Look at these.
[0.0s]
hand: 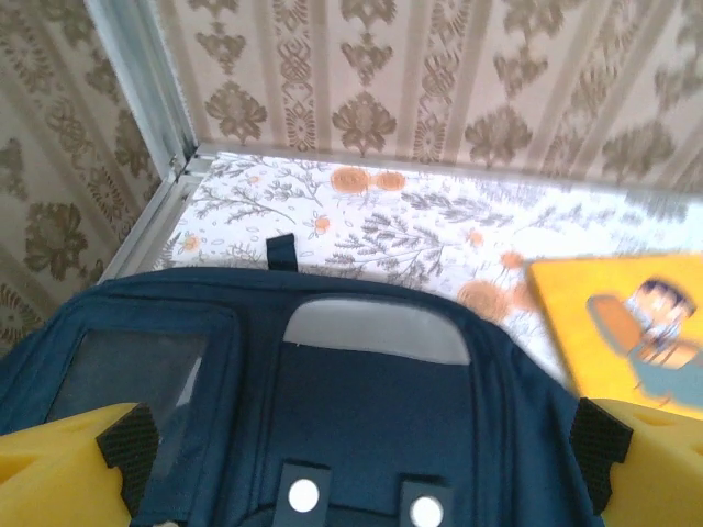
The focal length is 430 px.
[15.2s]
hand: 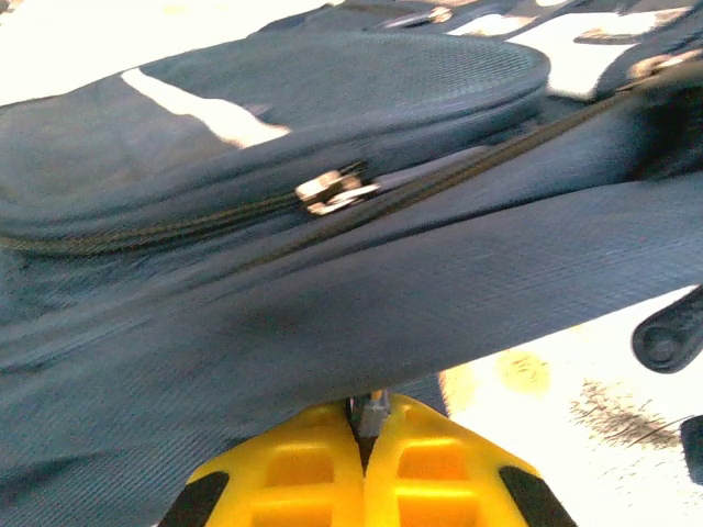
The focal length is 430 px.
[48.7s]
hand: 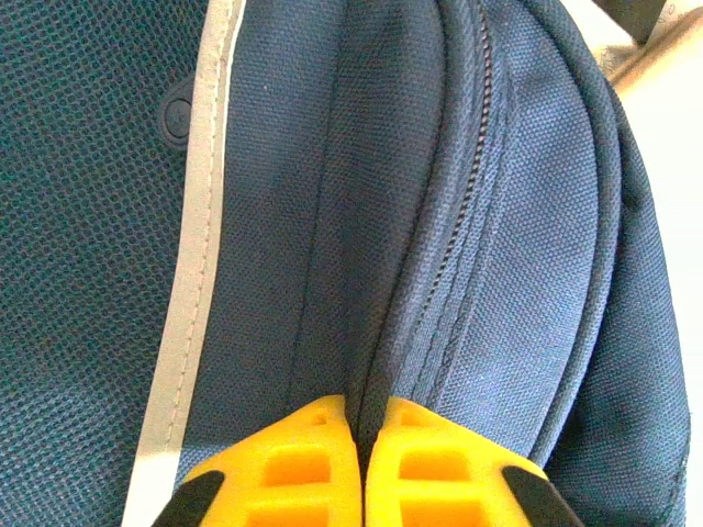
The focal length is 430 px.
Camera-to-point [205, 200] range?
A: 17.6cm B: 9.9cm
B
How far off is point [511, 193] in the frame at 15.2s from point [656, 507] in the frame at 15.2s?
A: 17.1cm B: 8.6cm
A
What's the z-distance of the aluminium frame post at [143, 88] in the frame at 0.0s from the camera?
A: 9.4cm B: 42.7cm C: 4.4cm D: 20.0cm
B
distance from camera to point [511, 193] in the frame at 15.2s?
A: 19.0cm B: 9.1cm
B
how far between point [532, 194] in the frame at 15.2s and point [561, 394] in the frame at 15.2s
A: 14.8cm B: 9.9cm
A
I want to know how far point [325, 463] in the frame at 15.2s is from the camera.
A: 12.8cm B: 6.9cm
B
